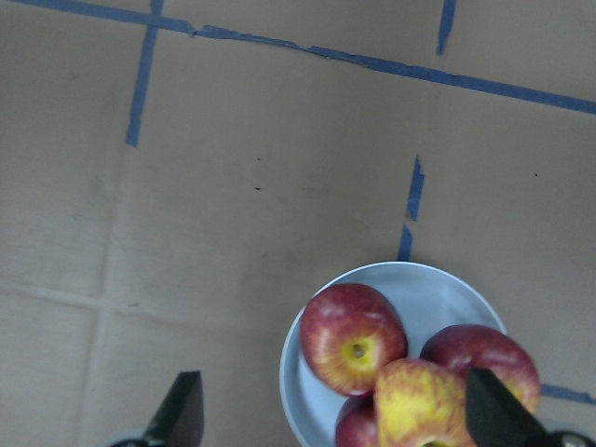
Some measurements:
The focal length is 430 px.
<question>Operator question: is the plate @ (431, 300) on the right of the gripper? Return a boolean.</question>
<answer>True</answer>
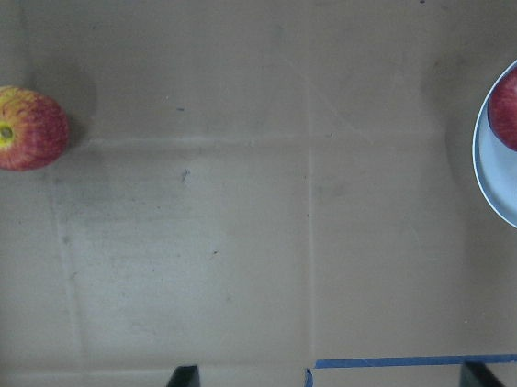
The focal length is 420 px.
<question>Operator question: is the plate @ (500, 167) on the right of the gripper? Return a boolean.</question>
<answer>True</answer>
